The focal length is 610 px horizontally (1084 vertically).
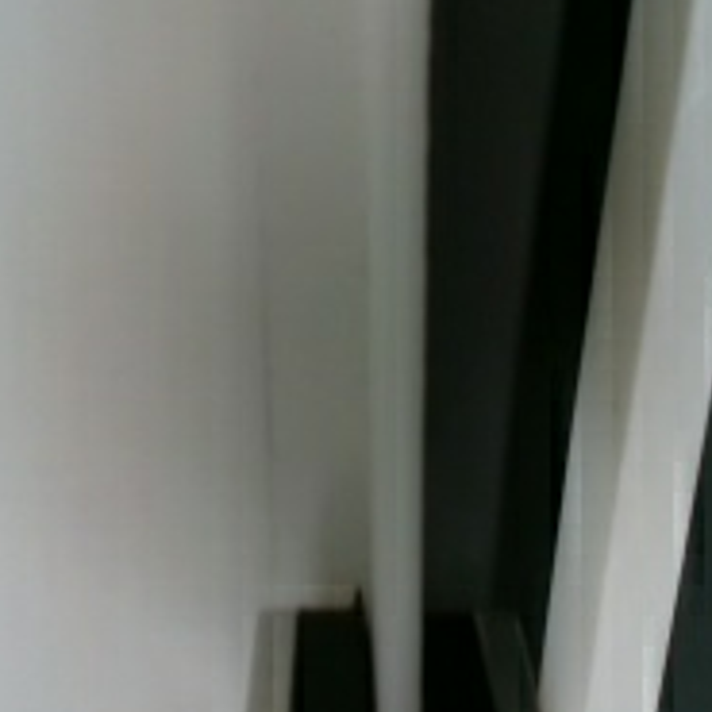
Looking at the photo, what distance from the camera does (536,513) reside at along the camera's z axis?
19.0cm

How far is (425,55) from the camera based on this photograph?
5.78 inches

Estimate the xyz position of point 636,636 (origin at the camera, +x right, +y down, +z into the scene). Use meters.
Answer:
(0.074, 0.042, 0.164)

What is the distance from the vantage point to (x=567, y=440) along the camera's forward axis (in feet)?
0.610

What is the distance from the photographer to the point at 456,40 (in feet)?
0.542

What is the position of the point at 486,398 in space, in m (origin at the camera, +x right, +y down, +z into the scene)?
(0.039, 0.007, 0.183)

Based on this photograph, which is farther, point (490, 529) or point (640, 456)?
point (490, 529)

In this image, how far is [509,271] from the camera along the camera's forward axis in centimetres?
17.7

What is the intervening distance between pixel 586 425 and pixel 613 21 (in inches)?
2.48

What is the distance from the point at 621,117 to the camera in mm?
168

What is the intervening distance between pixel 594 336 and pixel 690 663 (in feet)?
0.249

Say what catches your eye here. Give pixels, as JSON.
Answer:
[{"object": "thin white housing wall", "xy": [398, 255]}]

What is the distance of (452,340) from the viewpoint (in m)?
0.178

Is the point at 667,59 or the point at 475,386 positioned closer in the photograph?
the point at 667,59

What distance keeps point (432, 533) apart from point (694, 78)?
96mm

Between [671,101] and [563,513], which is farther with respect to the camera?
[563,513]

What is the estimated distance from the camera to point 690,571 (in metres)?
0.196

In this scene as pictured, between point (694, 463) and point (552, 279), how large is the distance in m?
0.045
